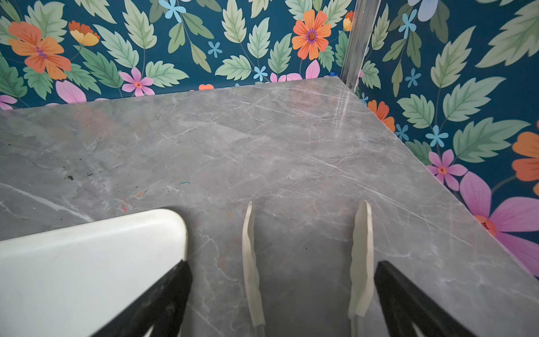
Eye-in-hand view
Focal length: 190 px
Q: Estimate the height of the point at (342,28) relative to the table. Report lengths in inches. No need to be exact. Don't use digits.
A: Three inches.
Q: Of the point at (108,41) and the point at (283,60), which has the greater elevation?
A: The point at (108,41).
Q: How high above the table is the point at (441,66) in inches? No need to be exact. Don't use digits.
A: Three inches.
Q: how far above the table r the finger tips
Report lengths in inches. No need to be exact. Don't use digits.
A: Three inches.
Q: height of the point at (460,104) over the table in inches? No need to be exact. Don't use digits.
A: Two inches.
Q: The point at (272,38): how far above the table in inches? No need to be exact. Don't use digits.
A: Three inches.
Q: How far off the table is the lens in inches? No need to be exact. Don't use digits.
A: Seven inches.
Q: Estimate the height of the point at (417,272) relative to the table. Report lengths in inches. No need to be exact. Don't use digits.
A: Zero inches.
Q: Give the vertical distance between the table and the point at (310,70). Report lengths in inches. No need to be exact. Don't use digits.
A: Zero inches.
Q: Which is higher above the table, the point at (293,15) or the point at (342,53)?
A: The point at (293,15).
